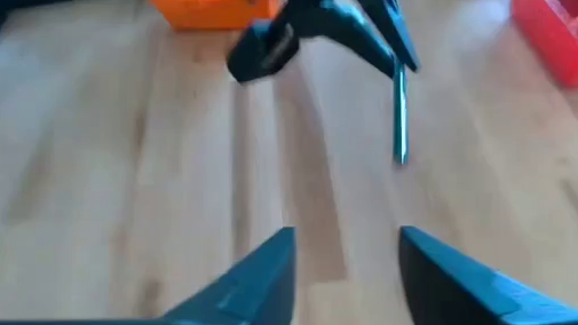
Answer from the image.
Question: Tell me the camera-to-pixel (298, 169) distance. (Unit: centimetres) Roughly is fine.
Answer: 32cm

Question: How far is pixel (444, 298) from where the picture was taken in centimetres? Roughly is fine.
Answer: 7cm

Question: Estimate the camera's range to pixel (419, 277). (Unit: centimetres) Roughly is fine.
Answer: 8cm

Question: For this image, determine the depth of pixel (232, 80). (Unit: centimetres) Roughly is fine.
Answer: 40cm

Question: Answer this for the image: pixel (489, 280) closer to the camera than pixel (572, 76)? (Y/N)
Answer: Y

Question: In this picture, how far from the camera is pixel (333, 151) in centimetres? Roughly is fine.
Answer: 33cm

